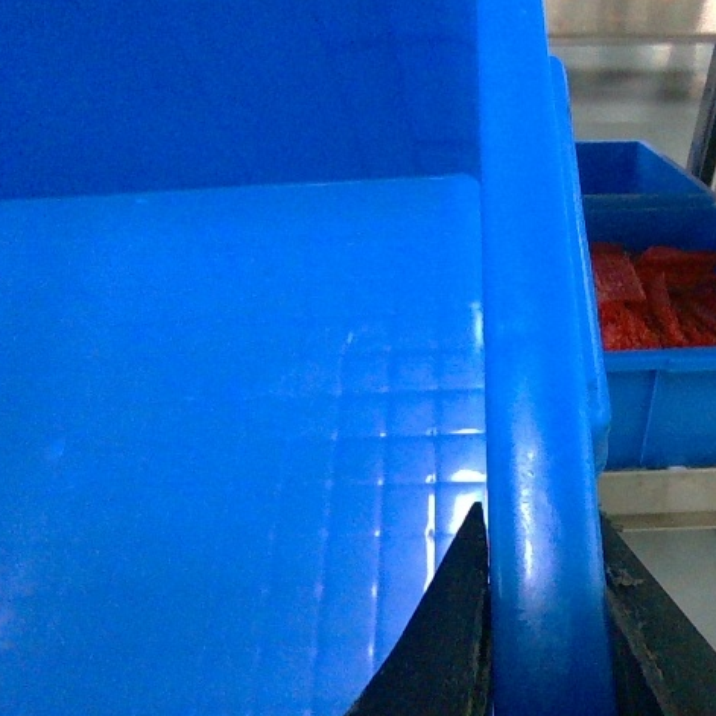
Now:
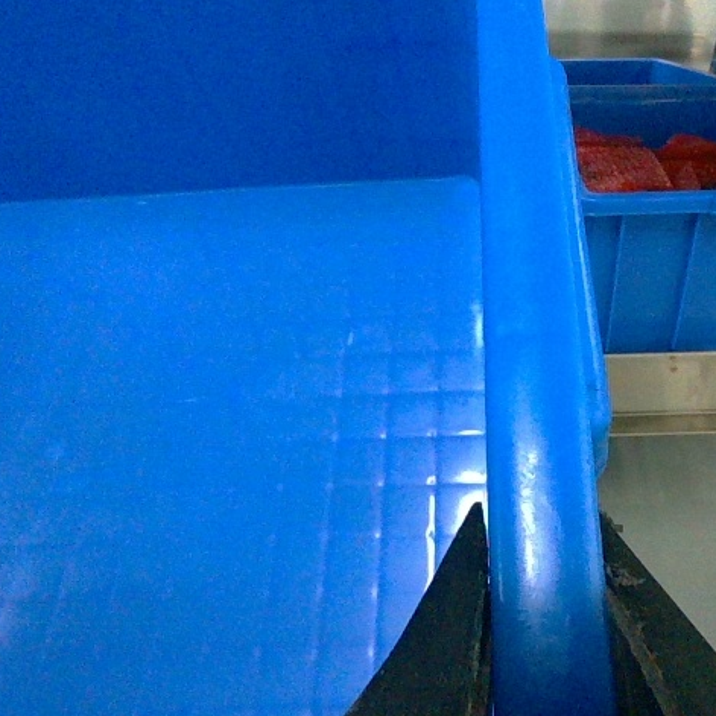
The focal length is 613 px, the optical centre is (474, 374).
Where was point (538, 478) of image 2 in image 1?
moved
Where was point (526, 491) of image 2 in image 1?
moved
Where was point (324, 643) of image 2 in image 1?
moved
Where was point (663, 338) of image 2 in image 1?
[631, 455]
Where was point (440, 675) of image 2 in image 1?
on the gripper
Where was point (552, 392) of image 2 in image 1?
moved
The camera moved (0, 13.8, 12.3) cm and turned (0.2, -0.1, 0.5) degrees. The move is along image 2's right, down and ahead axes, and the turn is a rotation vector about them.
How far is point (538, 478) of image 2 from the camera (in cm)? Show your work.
Same point in image 1: it moved, so can't triangulate
Depth by eye ~ 8.6 cm
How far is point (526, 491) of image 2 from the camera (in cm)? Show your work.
Same point in image 1: it moved, so can't triangulate
Depth by eye ~ 8.5 cm
